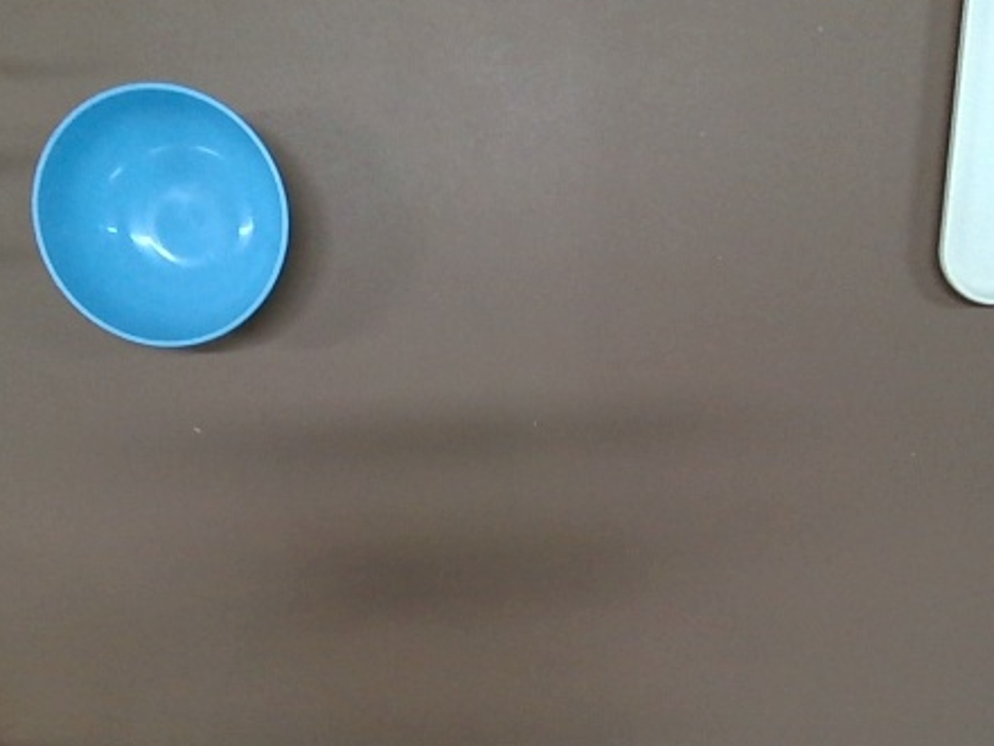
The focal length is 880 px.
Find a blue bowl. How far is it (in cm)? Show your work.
Position in the image: (161, 210)
Opposite edges: (160, 84), (160, 345)
Apparent span = 345 - 84 = 261 px
True span ≈ 13.5 cm
Depth = focal length · true span / apparent span = 880 · 13.5 / 261 = 45.5 cm
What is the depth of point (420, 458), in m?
0.538
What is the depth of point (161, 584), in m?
0.558
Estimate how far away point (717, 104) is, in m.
0.490
